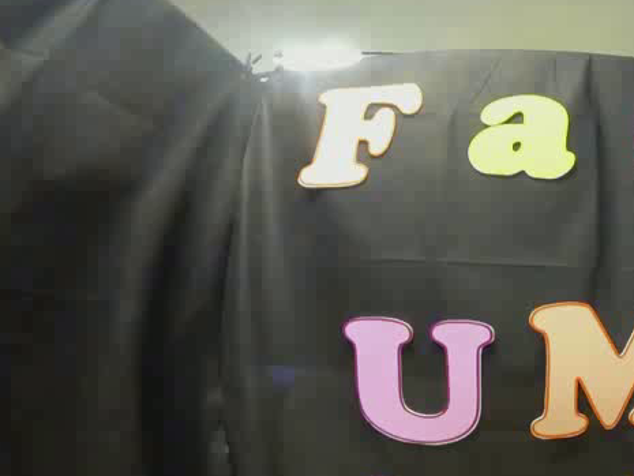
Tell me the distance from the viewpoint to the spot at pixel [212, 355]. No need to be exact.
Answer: Looks like 98 centimeters.
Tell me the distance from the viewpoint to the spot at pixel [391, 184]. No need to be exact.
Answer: Looks like 90 centimeters.
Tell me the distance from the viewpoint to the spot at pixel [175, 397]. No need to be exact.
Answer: Looks like 87 centimeters.
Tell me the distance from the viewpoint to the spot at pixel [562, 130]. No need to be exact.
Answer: Looks like 77 centimeters.
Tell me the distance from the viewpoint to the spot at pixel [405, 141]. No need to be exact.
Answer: Looks like 91 centimeters.
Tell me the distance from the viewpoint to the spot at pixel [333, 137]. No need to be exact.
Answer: Looks like 100 centimeters.
